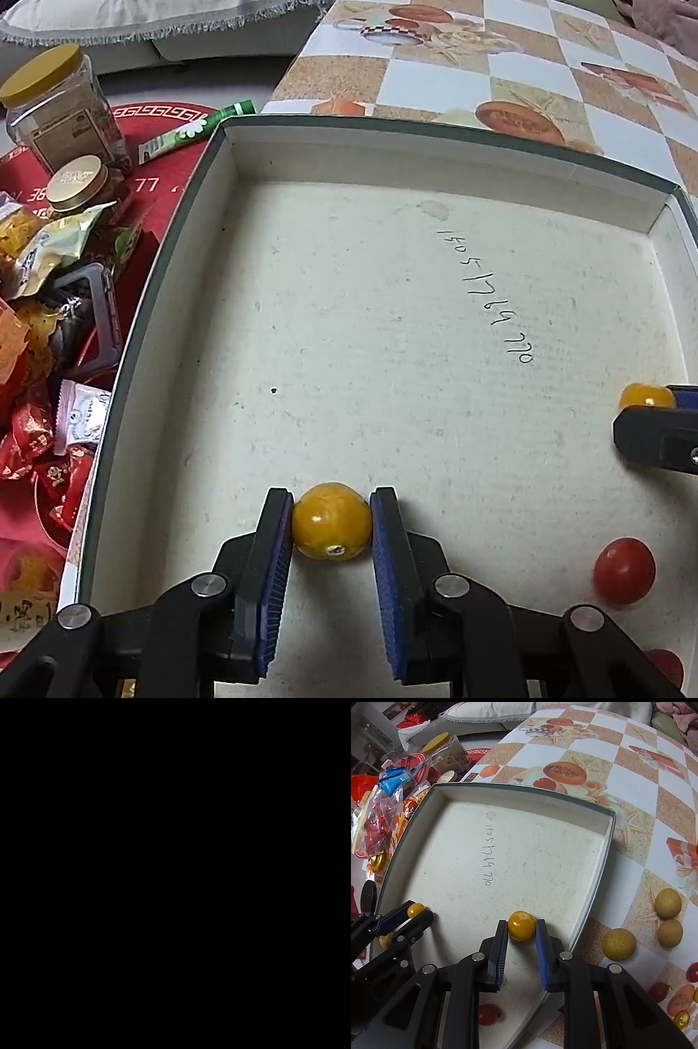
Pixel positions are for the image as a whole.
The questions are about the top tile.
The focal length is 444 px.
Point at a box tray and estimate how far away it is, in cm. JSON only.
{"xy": [659, 213], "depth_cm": 15.6}
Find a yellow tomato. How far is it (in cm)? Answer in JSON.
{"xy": [332, 520], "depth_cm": 10.9}
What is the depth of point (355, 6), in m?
0.271
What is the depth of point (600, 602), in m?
0.113
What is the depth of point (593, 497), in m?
0.126
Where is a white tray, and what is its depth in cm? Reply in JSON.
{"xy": [472, 299], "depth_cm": 15.4}
